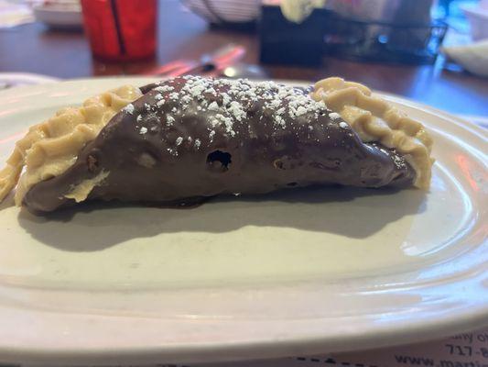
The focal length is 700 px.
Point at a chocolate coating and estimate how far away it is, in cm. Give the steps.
Location: (222, 146)
Edge pixels: (29, 190), (395, 151)
Size in the image = sqrt((395 - 29)^2 + (190 - 151)^2) = 368 px
Actual size ≈ 12.1 cm
Depth = focal length * actual size / size in the image = 700 * 12.1 / 368 = 23.0 cm
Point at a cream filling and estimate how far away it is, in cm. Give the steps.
Location: (379, 123)
Edge pixels: (321, 80), (432, 163)
Size in the image = sqrt((432 - 321)^2 + (163 - 80)^2) = 139 px
Actual size ≈ 4.9 cm
Depth = focal length * actual size / size in the image = 700 * 4.9 / 139 = 24.7 cm
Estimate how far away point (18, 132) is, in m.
0.270
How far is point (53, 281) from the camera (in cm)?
20.2
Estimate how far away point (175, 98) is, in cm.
22.6
